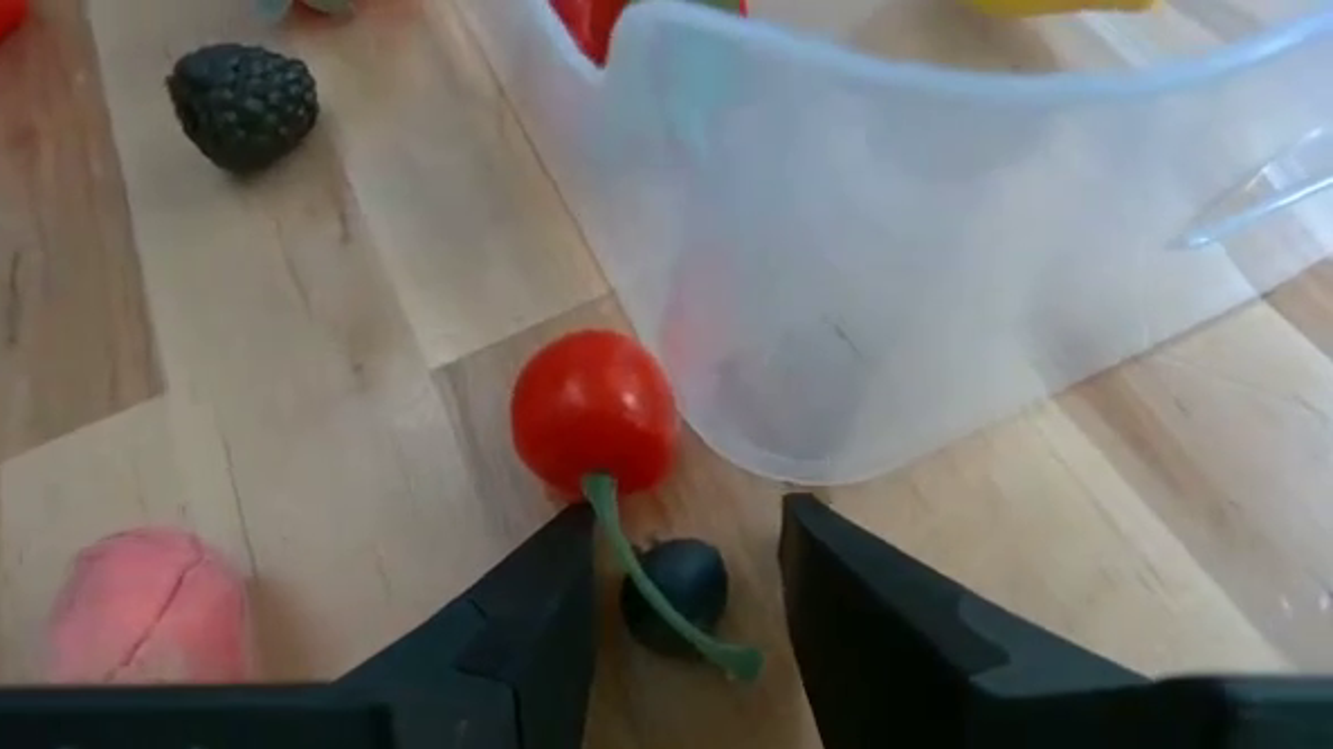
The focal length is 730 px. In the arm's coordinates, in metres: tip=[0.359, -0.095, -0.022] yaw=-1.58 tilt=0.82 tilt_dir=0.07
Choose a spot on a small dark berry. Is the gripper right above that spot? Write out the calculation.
Small dark berry: at (677, 579)
Where the gripper would land: (695, 533)
Offset right in the picture: about -0.003 m
Offset up in the picture: about -0.007 m
Picture right, in the arm's axes = (cos(yaw), sin(yaw)) = (cos(-1.58), sin(-1.58)) = (-0.009, -1.000)
Picture up, in the arm's axes = (-sin(yaw), cos(yaw)) = (1.000, -0.009)
Move = offset right * picture right + offset up * picture up = -0.003 * (-0.009, -1.000) + (-0.007) * (1.000, -0.009) = (-0.007, 0.003) m
Target = tip + move = (0.359, -0.095) + (-0.007, 0.003) = (0.352, -0.092) m
Length of the move = sqrt((-0.007)^2 + 0.003^2) = 0.008 m
Lined up (within 0.02 m)? 0.008 < 0.02, so yes
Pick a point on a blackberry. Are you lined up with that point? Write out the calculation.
Blackberry: at (243, 102)
Where the gripper would land: (695, 533)
Offset right in the picture: about -0.083 m
Offset up in the picture: about 0.082 m
Picture right, in the arm's axes = (cos(yaw), sin(yaw)) = (cos(-1.58), sin(-1.58)) = (-0.009, -1.000)
Picture up, in the arm's axes = (-sin(yaw), cos(yaw)) = (1.000, -0.009)
Move = offset right * picture right + offset up * picture up = -0.083 * (-0.009, -1.000) + 0.082 * (1.000, -0.009) = (0.083, 0.082) m
Target = tip + move = (0.359, -0.095) + (0.083, 0.082) = (0.442, -0.013) m
Length of the move = sqrt(0.083^2 + 0.082^2) = 0.117 m
Lined up (within 0.02 m)? 0.117 >= 0.02, so no
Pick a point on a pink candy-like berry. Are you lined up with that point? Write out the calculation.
Pink candy-like berry: at (149, 608)
Where the gripper would land: (695, 533)
Offset right in the picture: about -0.068 m
Offset up in the picture: about -0.014 m
Picture right, in the arm's axes = (cos(yaw), sin(yaw)) = (cos(-1.58), sin(-1.58)) = (-0.009, -1.000)
Picture up, in the arm's axes = (-sin(yaw), cos(yaw)) = (1.000, -0.009)
Move = offset right * picture right + offset up * picture up = -0.068 * (-0.009, -1.000) + (-0.014) * (1.000, -0.009) = (-0.013, 0.068) m
Target = tip + move = (0.359, -0.095) + (-0.013, 0.068) = (0.346, -0.027) m
Length of the move = sqrt((-0.013)^2 + 0.068^2) = 0.069 m
Lined up (within 0.02 m)? 0.069 >= 0.02, so no
